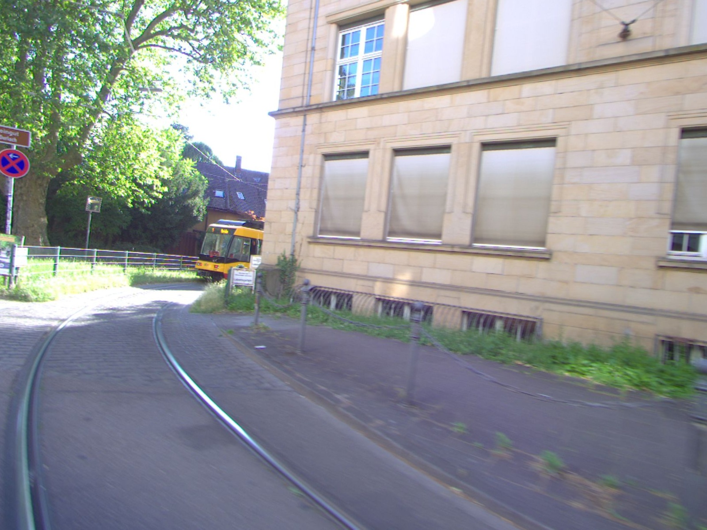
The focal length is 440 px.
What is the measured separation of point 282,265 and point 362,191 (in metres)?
3.57

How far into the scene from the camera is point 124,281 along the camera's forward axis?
607 inches

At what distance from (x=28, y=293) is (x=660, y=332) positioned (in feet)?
42.5

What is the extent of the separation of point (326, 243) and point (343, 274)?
3.85 ft

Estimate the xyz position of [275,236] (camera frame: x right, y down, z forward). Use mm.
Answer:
(-2621, -901, 14694)

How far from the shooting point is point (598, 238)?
363 inches

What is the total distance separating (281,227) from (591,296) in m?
9.33

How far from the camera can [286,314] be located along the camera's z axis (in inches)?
427

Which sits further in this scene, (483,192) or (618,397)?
(483,192)

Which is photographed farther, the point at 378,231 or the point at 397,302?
the point at 378,231

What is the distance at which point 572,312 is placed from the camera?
9.34m

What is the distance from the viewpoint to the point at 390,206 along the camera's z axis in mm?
12454

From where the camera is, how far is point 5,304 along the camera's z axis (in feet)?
27.5

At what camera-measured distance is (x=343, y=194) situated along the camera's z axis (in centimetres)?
1345

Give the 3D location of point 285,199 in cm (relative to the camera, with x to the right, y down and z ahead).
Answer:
(-224, -208, 1454)

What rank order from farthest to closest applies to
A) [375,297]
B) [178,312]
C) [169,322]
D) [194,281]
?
[194,281]
[375,297]
[178,312]
[169,322]

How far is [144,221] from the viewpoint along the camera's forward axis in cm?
2744

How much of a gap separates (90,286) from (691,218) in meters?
14.8

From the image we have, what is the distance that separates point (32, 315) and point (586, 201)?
36.2 ft

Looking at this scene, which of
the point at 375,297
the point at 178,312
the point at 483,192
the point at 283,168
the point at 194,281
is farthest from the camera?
the point at 194,281

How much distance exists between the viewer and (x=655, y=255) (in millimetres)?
8617

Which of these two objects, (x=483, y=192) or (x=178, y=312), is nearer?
(x=178, y=312)

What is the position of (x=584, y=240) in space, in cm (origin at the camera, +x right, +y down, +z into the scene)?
(502, -52, 938)
